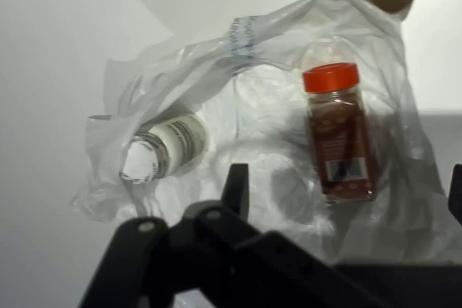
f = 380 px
[request] If the arms must not cross, with one working from the image's left and the other from its right, which object goes to the right arm, the white-capped bottle seen at (178, 140) or the red-capped spice bottle seen at (342, 143)?
[reply] the red-capped spice bottle
[request] A person stands opposite the camera, facing it. Is 'reach left from the red-capped spice bottle seen at (342, 143)' the right advice for getting the white-capped bottle seen at (178, 140)?
[reply] no
